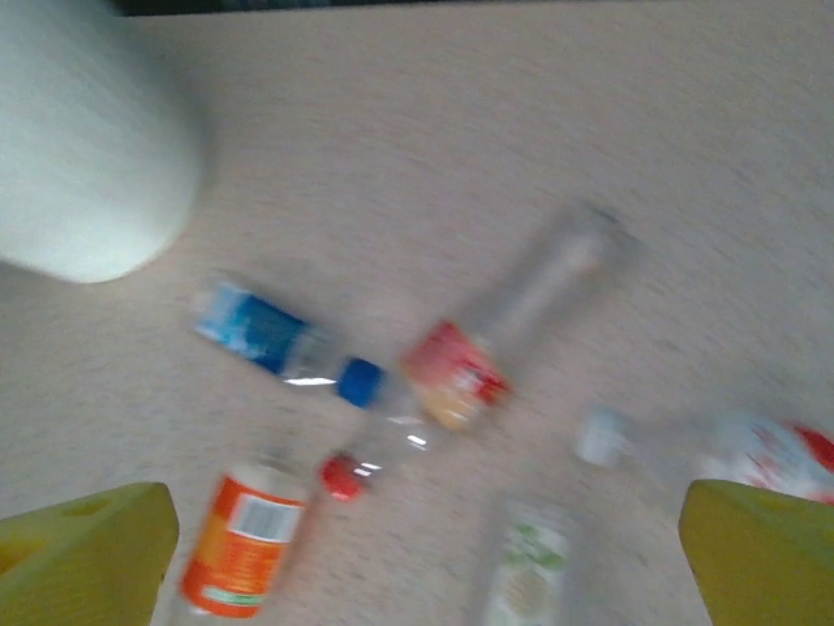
- In this shot, which object is farther from the gripper's fingertips, the red-labelled bottle at [456, 377] or the orange bottle at [241, 548]?
- the orange bottle
- Of the blue-labelled bottle at [254, 326] and the green-labelled bottle at [528, 579], which one is farther from the gripper's fingertips?
- the blue-labelled bottle
